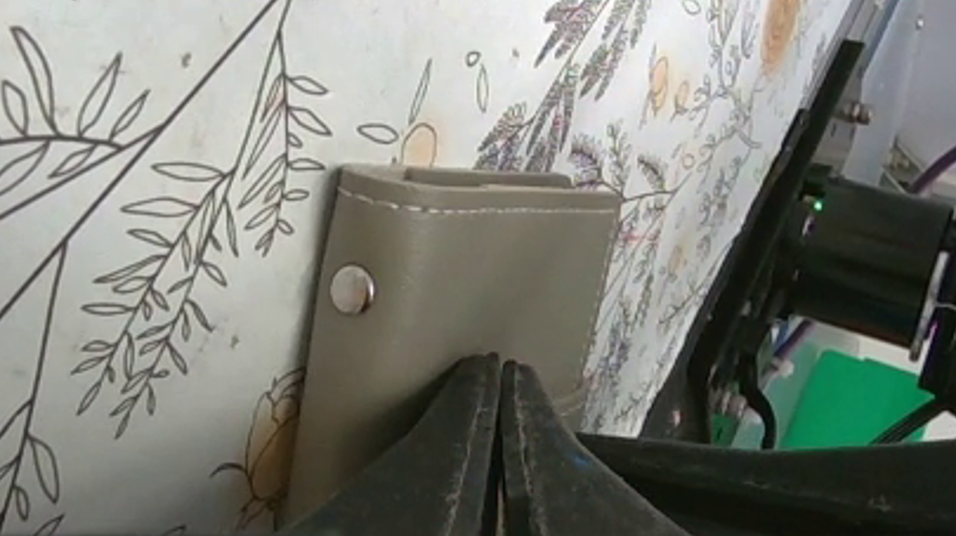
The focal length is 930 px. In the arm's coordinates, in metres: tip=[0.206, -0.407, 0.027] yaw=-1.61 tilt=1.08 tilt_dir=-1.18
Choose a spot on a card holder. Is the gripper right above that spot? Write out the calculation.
Card holder: pixel (447, 268)
Where the gripper would land: (415, 350)
Error right in the image: about -0.011 m, ignoring height (the point only appears right of the landing spot because of the viewpoint)
Error up in the image: about 0.025 m
Image right, in the arm's axes = (cos(yaw), sin(yaw)) = (cos(-1.61), sin(-1.61)) = (-0.039, -0.999)
Image up, in the arm's axes = (-sin(yaw), cos(yaw)) = (0.999, -0.039)
Move = error right * image right + error up * image up = -0.011 * (-0.039, -0.999) + 0.025 * (0.999, -0.039) = (0.025, 0.010) m
New position = tip + move = (0.206, -0.407) + (0.025, 0.010) = (0.231, -0.397) m
Distance to move = sqrt(0.025^2 + 0.010^2) = 0.027 m
Lined up (within 0.02 m)? 0.027 >= 0.02, so no
